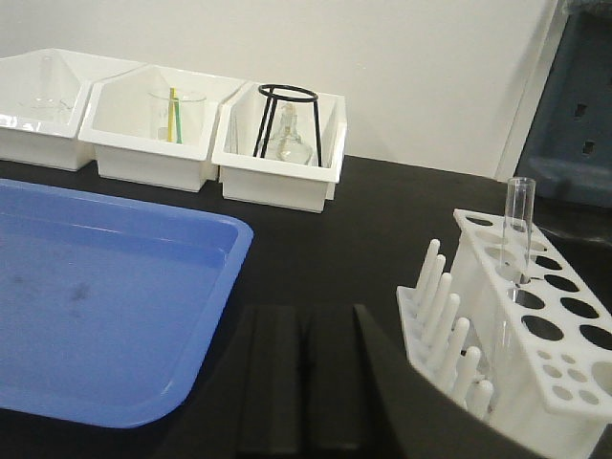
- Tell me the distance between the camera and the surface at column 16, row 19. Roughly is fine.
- 31 in.
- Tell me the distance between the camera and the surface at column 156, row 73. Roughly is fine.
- 29 in.
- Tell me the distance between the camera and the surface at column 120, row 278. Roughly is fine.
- 16 in.
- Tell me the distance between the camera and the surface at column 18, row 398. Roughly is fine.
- 10 in.
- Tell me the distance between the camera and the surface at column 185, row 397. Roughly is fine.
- 11 in.
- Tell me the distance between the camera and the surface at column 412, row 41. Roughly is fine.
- 30 in.
